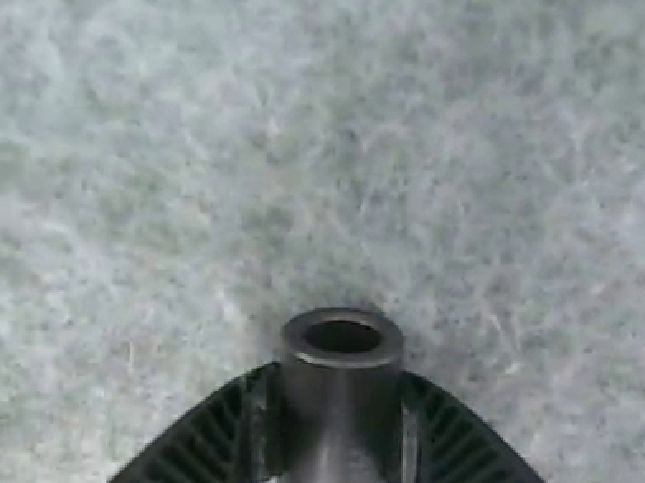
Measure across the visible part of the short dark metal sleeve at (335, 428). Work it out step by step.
Real span ≈ 1.8 cm
Opposite edges: (282, 427), (396, 431)
Span in pixels = √((396 − 282)² + (431 − 427)²) = 114 px
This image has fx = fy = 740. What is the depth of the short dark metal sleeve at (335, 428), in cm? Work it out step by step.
Depth = focal length × real span ÷ span in pixels = 740 × 1.8 ÷ 114 = 11.7 cm
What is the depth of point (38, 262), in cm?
12.0
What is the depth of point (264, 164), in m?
0.114
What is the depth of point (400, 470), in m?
0.118
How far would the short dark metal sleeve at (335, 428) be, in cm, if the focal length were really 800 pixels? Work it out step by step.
Depth = focal length × real span ÷ span in pixels = 800 × 1.8 ÷ 114 = 12.6 cm
